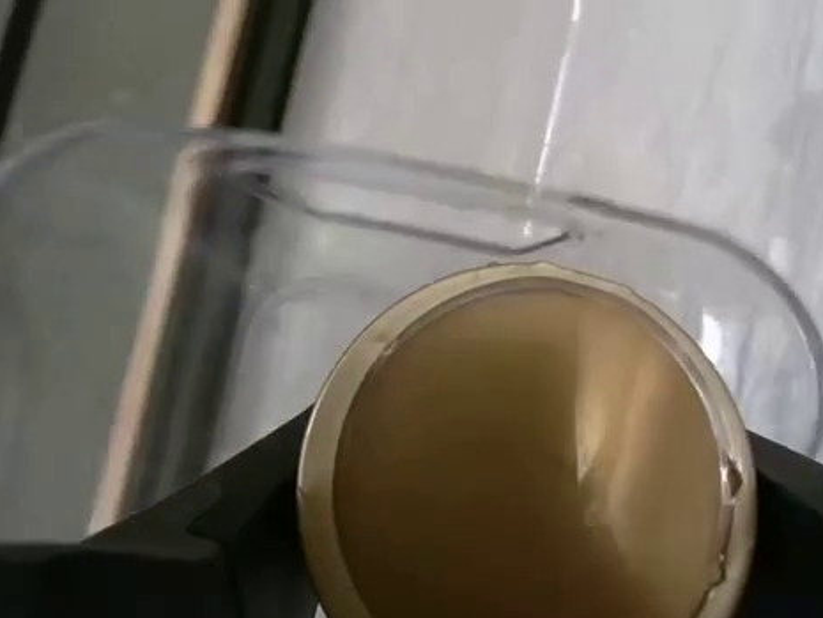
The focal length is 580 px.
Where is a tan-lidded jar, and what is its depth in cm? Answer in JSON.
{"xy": [528, 470], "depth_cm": 7.7}
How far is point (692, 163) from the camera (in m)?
0.207
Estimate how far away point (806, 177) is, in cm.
20.1
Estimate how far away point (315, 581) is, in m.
0.070
